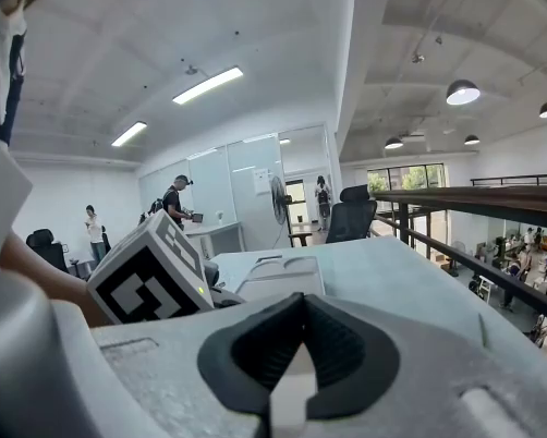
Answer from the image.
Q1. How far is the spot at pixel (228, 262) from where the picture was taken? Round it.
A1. 86 cm

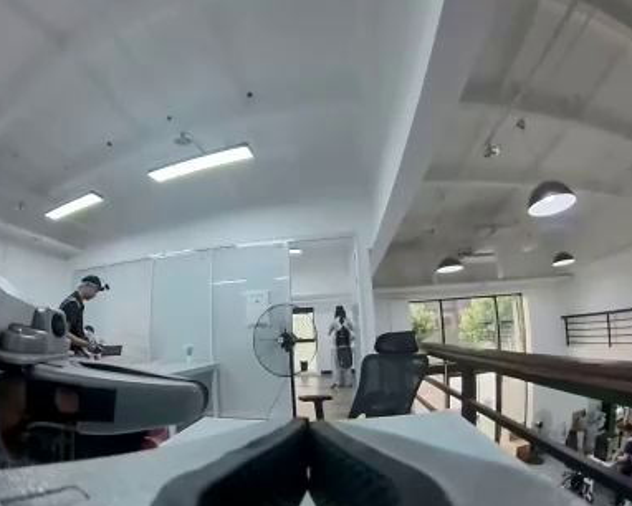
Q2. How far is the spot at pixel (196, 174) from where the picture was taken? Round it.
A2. 334 cm

